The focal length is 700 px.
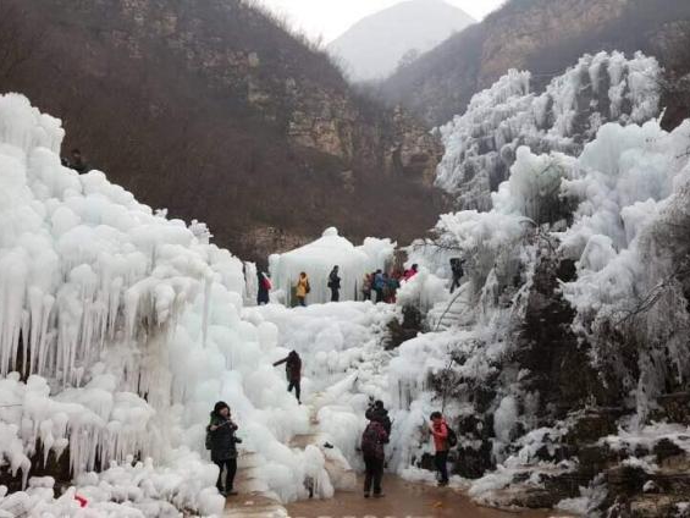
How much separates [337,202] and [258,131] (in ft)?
20.1

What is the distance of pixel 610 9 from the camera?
49933mm

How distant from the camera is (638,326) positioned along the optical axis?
749cm

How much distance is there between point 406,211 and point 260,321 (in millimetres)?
24155

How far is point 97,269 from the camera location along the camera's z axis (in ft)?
22.4

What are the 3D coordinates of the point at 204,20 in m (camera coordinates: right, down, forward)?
(-7.75, -13.21, 38.93)

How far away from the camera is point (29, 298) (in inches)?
253

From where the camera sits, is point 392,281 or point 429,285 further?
point 392,281

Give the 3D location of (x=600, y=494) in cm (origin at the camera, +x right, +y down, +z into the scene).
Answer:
(252, 232, 678)

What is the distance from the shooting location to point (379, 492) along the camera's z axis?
26.8 feet

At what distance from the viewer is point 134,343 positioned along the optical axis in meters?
7.12

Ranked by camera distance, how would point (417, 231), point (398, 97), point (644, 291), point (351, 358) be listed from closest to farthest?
point (644, 291) → point (351, 358) → point (417, 231) → point (398, 97)

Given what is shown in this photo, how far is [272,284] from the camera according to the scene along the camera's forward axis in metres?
20.0

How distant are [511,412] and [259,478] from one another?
3.54 m

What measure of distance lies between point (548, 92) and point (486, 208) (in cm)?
1024

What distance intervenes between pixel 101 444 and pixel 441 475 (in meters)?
4.31

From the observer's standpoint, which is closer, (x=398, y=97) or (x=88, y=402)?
(x=88, y=402)

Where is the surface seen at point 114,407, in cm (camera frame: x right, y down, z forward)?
(-214, 138, 657)

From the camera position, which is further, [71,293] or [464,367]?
[464,367]

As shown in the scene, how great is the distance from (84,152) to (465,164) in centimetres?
2334

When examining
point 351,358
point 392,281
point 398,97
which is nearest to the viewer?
point 351,358

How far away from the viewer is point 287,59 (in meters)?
39.2

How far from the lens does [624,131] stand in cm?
981
